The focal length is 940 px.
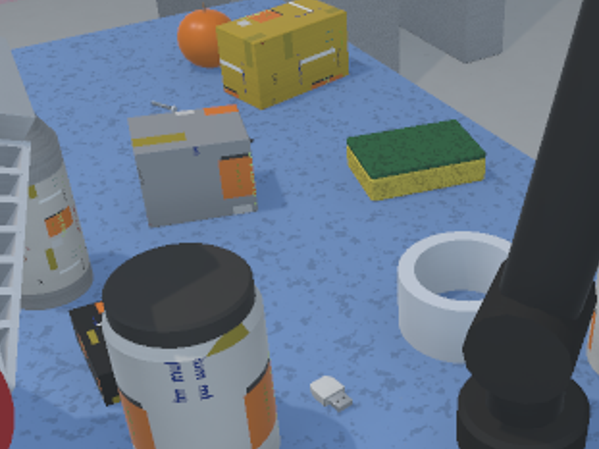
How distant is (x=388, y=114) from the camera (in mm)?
994

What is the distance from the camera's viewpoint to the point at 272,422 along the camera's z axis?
580mm

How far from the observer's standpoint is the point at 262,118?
1.000m

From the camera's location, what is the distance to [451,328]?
0.648 m

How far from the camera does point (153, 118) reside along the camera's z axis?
0.850 m

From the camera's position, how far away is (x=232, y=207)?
2.765ft

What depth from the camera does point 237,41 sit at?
995mm

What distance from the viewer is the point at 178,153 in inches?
31.73
